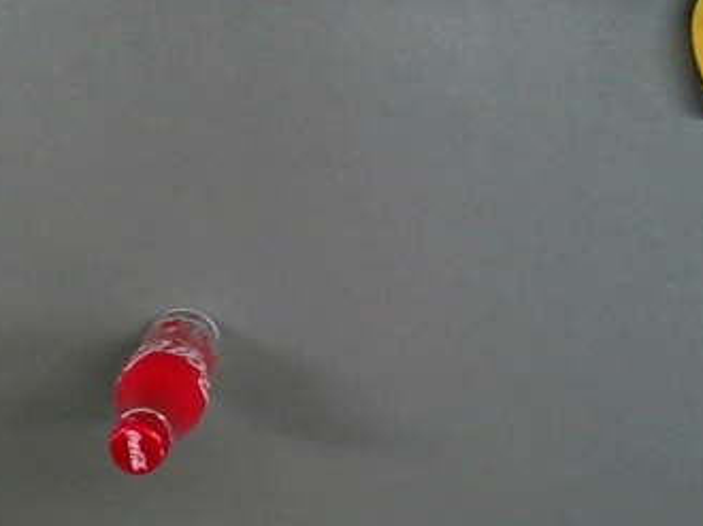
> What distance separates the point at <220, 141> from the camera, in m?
About 0.545 metres
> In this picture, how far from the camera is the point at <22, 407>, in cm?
About 56.5 centimetres
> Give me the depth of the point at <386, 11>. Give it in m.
About 0.541 metres
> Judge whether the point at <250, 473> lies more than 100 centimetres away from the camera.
No
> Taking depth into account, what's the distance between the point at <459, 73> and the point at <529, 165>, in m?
About 0.076 metres
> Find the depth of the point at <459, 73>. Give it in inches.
About 21.7 inches
